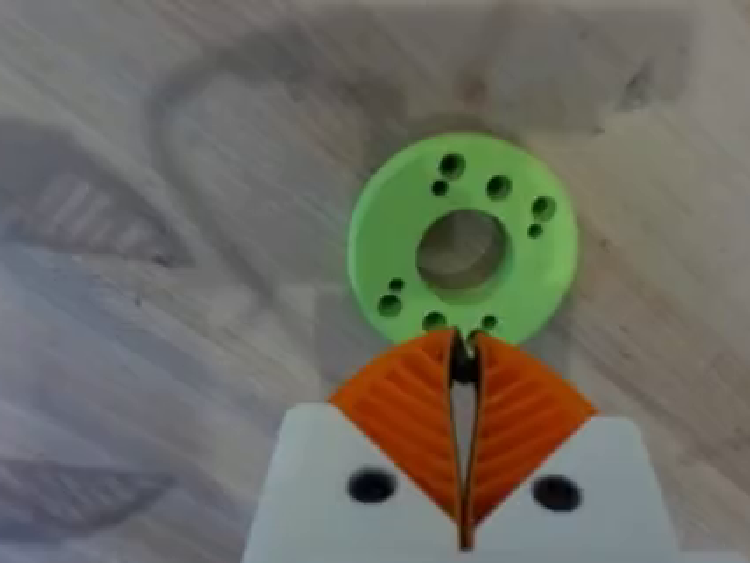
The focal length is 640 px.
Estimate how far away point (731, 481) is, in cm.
32.7
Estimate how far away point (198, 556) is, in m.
0.306
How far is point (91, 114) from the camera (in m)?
0.228
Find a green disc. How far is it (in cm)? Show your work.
Position in the image: (458, 172)
Endpoints: (349, 236), (577, 239)
Size in the image = √((577 - 349)² + (239 - 236)²) = 228 px
Physical size ≈ 8.7 cm
Depth = focal length × physical size / size in the image = 640 × 8.7 / 228 = 24.4 cm
